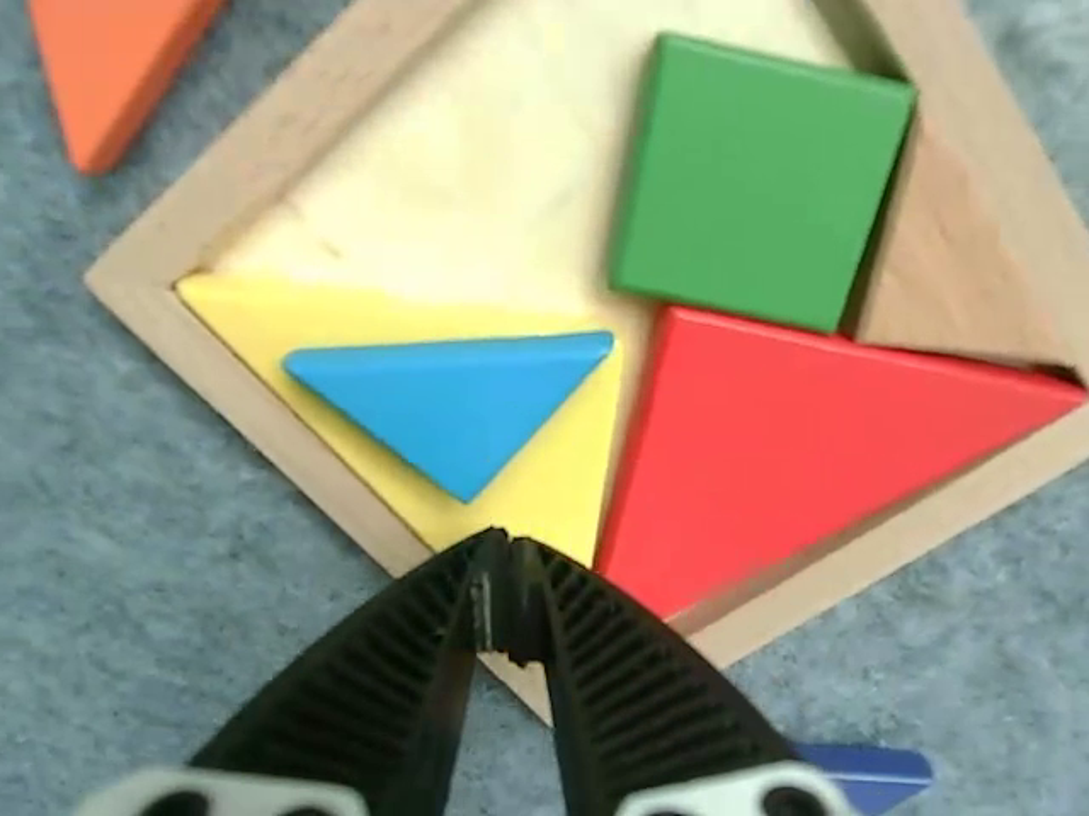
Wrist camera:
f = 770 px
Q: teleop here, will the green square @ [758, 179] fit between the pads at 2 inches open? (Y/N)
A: Y
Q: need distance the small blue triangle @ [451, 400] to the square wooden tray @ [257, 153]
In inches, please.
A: 1.7 inches
